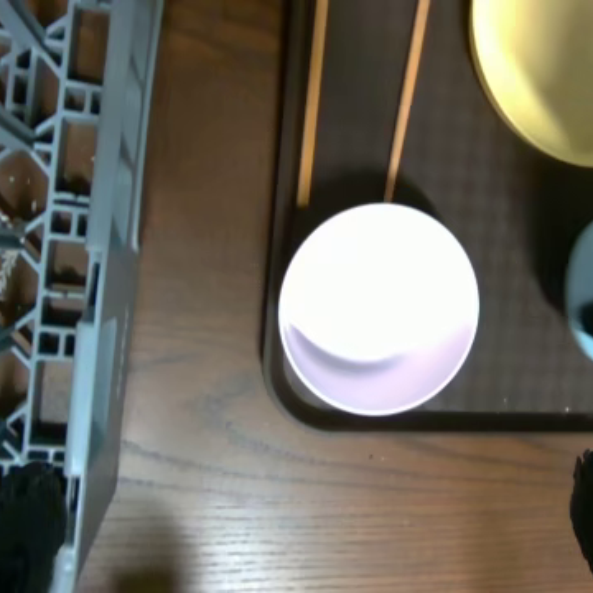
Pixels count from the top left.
Prompt: If you were aiming the camera, would you swing it right or left to put the black tray near (514, 200) dead centre?
Response: right

Prompt: Assuming grippers parked at each side edge of the image and the closer one picks things up, will the right gripper pick up the black tray near (514, 200)?
Response: yes

